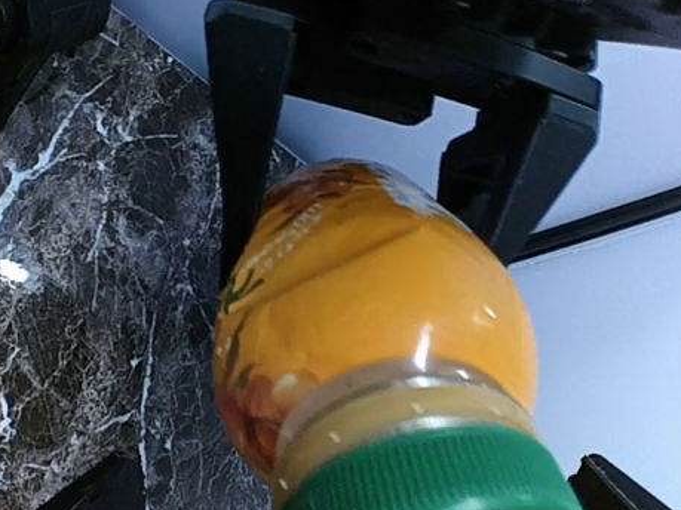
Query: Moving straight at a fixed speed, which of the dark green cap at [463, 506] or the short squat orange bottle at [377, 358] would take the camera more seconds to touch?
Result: the short squat orange bottle
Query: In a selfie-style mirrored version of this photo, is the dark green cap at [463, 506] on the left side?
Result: yes
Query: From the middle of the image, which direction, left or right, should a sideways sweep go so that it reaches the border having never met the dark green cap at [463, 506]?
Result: left
